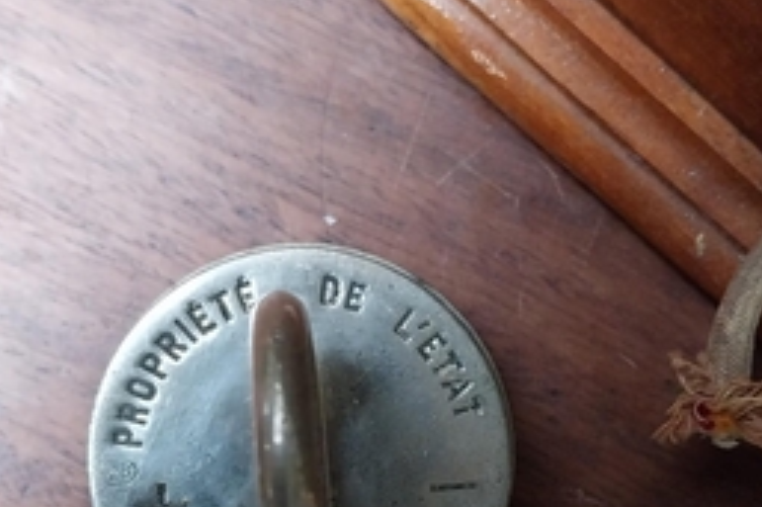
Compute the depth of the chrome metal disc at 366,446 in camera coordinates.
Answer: about 302 mm
